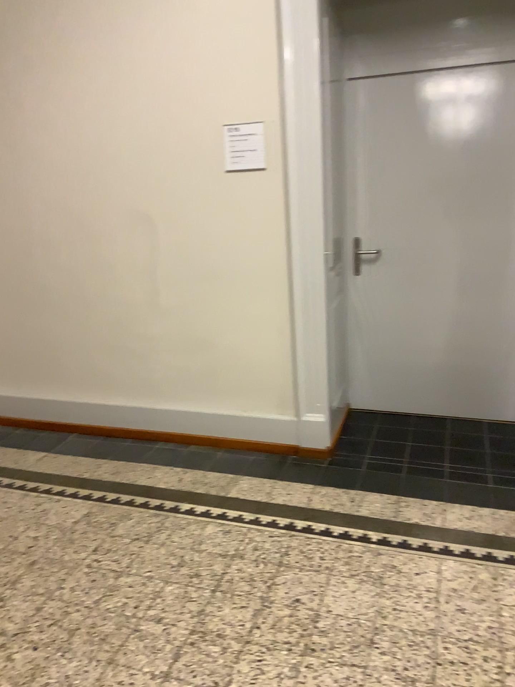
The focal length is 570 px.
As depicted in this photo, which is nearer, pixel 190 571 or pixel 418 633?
pixel 418 633

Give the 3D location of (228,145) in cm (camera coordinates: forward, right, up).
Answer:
(281, -14, 94)

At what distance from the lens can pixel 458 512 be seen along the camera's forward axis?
98.4 inches

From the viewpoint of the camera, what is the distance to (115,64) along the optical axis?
290 centimetres

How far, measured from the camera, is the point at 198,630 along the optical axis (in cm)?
197

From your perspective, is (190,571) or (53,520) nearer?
(190,571)

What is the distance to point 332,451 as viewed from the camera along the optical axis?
10.3 feet

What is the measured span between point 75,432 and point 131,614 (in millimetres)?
1678

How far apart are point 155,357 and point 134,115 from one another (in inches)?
51.8

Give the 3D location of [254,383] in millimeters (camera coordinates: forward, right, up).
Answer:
(3148, -8, -265)

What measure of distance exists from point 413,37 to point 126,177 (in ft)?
5.50

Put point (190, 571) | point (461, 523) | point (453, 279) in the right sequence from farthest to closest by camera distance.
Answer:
point (453, 279), point (461, 523), point (190, 571)

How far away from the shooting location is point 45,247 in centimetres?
336

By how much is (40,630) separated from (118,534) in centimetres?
56

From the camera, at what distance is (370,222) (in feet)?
10.9

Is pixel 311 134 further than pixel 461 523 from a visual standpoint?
Yes

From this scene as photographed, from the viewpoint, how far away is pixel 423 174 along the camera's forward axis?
3.16 metres

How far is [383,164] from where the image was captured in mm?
3209

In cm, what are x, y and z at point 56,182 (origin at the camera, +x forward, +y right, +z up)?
(320, -113, 87)

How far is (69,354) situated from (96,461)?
725mm

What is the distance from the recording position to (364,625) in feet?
6.39

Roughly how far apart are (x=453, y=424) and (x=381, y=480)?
817mm

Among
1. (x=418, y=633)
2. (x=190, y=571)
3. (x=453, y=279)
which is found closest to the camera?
(x=418, y=633)
